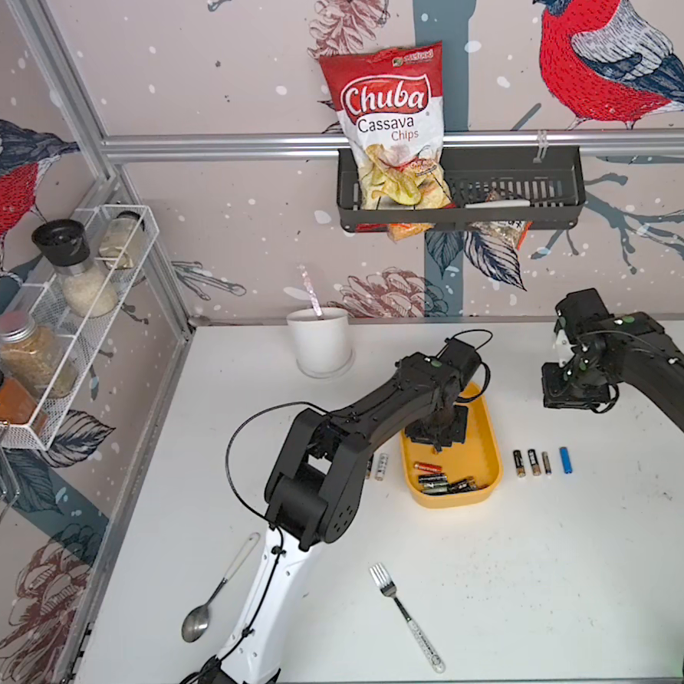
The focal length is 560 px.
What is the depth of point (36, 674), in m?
0.805
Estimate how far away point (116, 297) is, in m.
0.833
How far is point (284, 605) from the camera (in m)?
0.627
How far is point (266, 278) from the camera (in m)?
1.165
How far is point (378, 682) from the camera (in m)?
0.781
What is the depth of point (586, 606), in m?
0.854
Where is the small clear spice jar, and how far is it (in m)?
(119, 241), 0.859 m
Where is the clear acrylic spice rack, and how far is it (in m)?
(82, 268), 0.763 m
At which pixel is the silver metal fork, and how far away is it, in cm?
(379, 572), 87.5 cm
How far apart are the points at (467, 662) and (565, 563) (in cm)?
21.8
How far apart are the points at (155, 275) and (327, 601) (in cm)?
74.5
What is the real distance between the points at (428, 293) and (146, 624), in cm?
80.6
